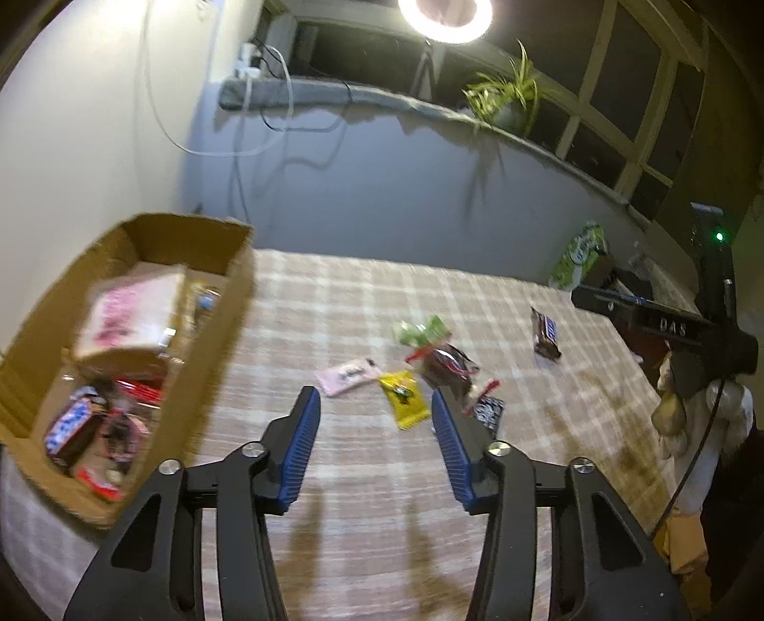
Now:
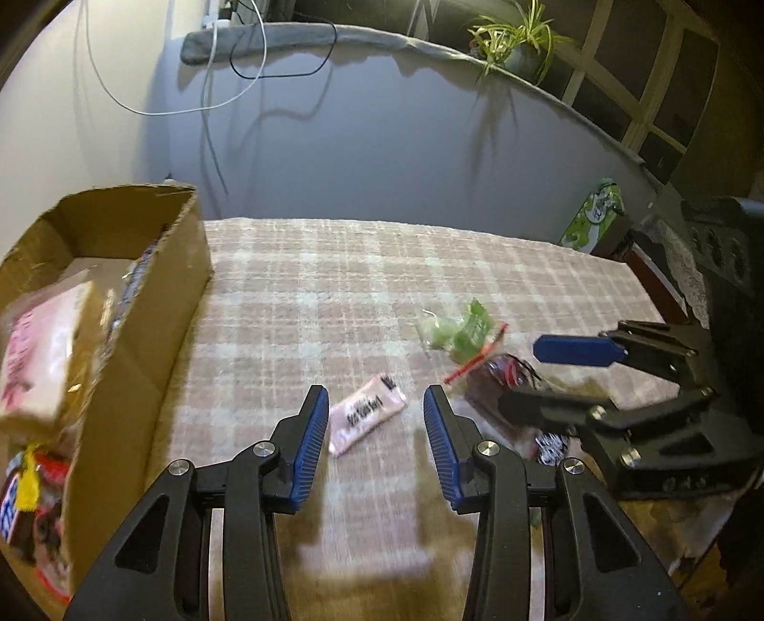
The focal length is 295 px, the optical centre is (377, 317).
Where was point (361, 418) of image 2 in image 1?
[349, 378]
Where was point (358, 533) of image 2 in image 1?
[340, 448]
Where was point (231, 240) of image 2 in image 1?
[268, 266]
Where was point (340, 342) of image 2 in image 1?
[340, 335]
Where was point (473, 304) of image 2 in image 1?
[434, 317]
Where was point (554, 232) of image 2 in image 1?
[543, 272]
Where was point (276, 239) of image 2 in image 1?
[300, 268]
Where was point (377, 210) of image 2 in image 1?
[379, 251]
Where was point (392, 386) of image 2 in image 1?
[372, 364]
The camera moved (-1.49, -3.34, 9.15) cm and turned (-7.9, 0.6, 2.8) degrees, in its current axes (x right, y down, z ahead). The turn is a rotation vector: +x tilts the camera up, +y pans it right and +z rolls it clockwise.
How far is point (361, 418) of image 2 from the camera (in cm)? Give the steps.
In image 1: (349, 378)
Lens distortion: small
Corrected for the turn = (349, 378) rotated by (7.9, -0.6, -2.8) degrees = (348, 338)
Shift in y = 338 − 418 = -80 px
Pixels from centre = 338 − 317 = 21 px
Depth = (focal length × move down − pixels from centre × move ahead) ÷ shift = (295 × (-3.34) − 21 × 9.15) ÷ (-80) = (-985.3 − 192.15) ÷ (-80) = -1177.45 ÷ (-80) = 14.7 cm
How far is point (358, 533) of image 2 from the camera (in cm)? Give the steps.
In image 1: (340, 448)
Lens distortion: too large to triangulate
Depth by eye ≈ 10.7 cm
